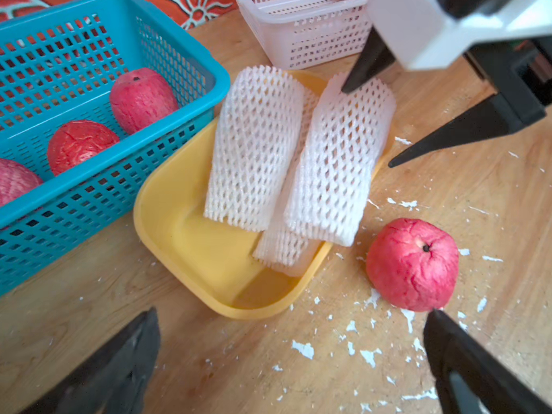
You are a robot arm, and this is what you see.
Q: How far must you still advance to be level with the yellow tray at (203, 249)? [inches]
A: Around 5.6 in to go.
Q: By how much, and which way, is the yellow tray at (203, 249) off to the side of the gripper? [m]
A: 0.087 m to the left to line up with the yellow tray at (203, 249).
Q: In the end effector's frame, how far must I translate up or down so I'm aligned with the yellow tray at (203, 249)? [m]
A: The up/down offset of the yellow tray at (203, 249) from the tool axis, in the gripper frame, is 0.097 m down.
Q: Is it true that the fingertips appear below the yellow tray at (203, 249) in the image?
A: Yes.
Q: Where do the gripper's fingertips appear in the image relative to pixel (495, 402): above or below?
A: The gripper's fingertips appear above pixel (495, 402) in the image.
